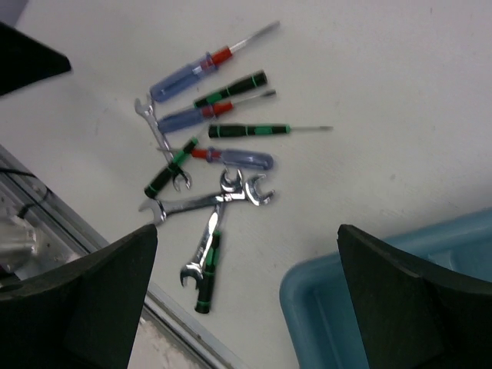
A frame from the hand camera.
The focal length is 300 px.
Prompt: In the picture, do the jaws of the gripper sit to the left or to the right of the blue screwdriver near (185,77)?
Response: Right.

Prompt: Left or right in the image: which way should the green-banded black screwdriver near (217,131) be moved to line up with the gripper?
Response: Right.

